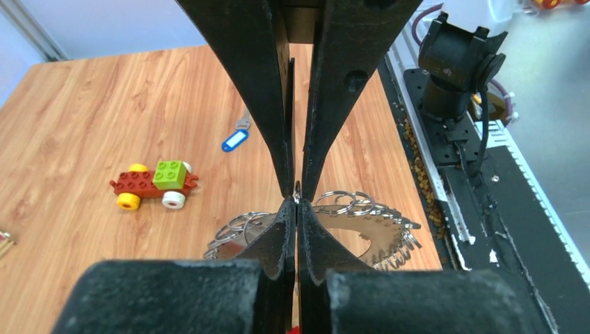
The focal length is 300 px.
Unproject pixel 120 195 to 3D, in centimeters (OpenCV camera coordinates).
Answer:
(-23.7, 3.3, 39.4)

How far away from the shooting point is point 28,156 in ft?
1.589

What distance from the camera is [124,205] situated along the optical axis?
0.399 metres

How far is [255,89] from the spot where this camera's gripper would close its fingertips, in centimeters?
6.8

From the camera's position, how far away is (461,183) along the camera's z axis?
393mm

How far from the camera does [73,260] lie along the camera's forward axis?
1.231 ft

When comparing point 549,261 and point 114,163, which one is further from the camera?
point 114,163

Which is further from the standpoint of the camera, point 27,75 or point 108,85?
point 27,75

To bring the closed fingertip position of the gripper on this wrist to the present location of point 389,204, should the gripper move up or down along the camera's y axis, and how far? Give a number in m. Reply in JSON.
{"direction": "down", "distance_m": 0.027}

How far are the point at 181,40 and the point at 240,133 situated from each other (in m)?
0.373

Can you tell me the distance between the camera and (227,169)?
0.437m

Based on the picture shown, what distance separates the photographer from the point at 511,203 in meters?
0.367

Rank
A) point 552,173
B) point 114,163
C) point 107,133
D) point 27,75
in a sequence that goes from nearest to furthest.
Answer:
point 552,173
point 114,163
point 107,133
point 27,75

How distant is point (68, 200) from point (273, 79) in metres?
0.471

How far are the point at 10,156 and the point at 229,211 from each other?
39.9 cm

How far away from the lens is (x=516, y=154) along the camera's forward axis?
0.409 meters

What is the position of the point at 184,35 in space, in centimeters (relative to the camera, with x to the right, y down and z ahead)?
(-26.5, -30.6, 68.1)

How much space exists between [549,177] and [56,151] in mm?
730

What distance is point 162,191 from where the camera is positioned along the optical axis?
15.51 inches

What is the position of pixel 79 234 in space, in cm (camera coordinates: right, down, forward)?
(-29.4, 8.6, 39.6)

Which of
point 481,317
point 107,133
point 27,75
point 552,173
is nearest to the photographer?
point 481,317

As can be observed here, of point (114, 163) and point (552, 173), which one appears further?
point (114, 163)

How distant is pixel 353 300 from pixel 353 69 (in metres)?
0.074

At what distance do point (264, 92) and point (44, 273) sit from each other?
17.10 inches

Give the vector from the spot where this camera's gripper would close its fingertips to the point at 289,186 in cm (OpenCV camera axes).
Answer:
(-0.4, -0.9, -0.4)

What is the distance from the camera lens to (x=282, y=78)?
0.099m

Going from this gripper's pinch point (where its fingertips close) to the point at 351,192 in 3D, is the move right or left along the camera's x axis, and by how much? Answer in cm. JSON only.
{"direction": "right", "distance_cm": 6.8}
